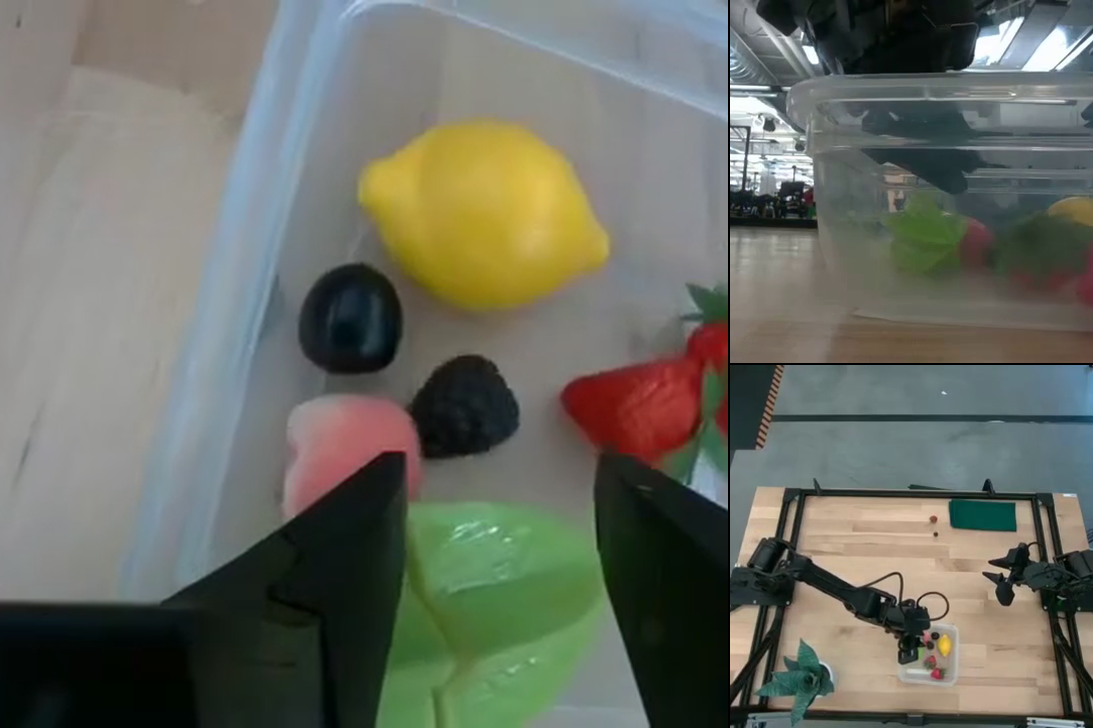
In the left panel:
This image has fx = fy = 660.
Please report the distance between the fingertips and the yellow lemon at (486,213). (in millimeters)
62
